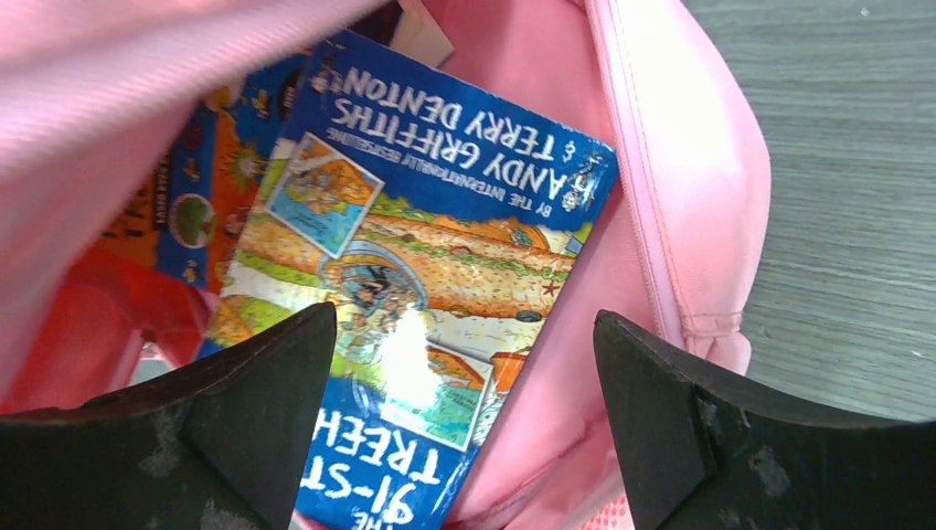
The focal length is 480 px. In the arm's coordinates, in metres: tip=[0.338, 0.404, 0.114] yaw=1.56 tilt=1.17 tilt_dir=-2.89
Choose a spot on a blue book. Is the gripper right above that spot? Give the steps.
Blue book: pixel (442, 221)
Spot straight below the gripper: (521, 331)
Error right in the image ≈ -0.018 m
Error up in the image ≈ 0.040 m
Image right, in the arm's axes = (cos(yaw), sin(yaw)) = (cos(1.56), sin(1.56)) = (0.011, 1.000)
Image up, in the arm's axes = (-sin(yaw), cos(yaw)) = (-1.000, 0.011)
Move = error right × image right + error up × image up = -0.018 × (0.011, 1.000) + 0.040 × (-1.000, 0.011) = (-0.040, -0.018) m
Goal = tip + move = (0.338, 0.404) + (-0.040, -0.018) = (0.298, 0.386) m
Length of the move = √((-0.040)² + (-0.018)²) = 0.044 m
Lined up (within 0.02 m)? 0.044 ≥ 0.02, so no
